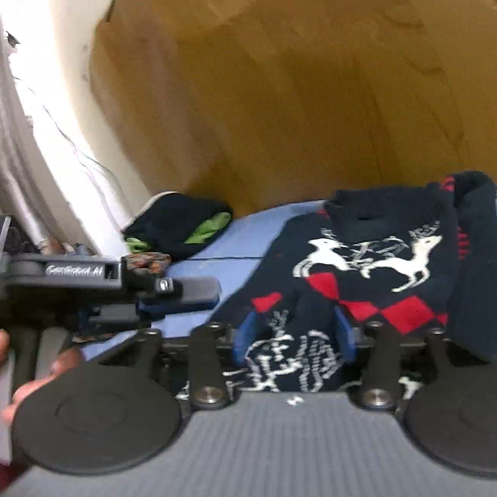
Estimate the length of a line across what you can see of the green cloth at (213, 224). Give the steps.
Real span ≈ 10.8 cm
Endpoints: (188, 243), (229, 213)
Span in pixels = √((229 − 188)² + (243 − 213)²) = 51 px
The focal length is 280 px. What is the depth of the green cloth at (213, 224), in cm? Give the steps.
Depth = focal length × real span / span in pixels = 280 × 10.8 / 51 = 59.3 cm
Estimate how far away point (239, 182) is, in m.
0.525
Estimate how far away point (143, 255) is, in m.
0.527
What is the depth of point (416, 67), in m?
0.269
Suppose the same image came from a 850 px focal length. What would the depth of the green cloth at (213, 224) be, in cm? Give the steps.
Depth = focal length × real span / span in pixels = 850 × 10.8 / 51 = 180.0 cm
